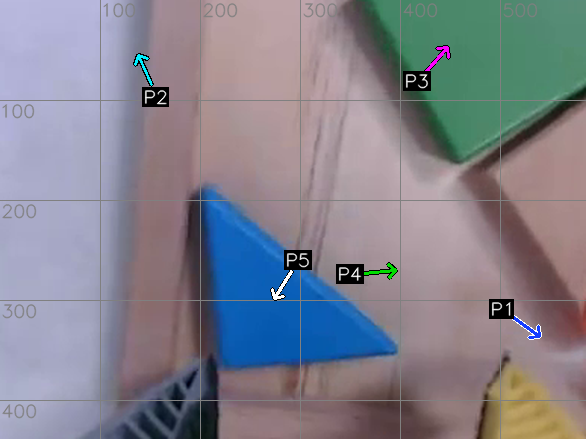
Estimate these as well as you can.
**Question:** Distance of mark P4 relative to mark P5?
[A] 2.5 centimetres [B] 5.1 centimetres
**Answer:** [A]

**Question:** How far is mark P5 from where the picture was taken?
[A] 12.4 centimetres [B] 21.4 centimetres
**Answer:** [A]

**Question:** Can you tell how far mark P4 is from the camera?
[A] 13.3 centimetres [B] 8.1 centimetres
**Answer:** [A]

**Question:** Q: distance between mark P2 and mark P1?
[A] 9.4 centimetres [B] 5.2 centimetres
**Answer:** [A]

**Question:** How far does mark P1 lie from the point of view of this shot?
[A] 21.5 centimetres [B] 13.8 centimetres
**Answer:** [B]

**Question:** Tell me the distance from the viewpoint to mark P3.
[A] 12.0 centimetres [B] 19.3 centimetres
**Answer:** [A]

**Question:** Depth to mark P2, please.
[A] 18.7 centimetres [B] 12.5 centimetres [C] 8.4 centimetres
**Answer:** [B]

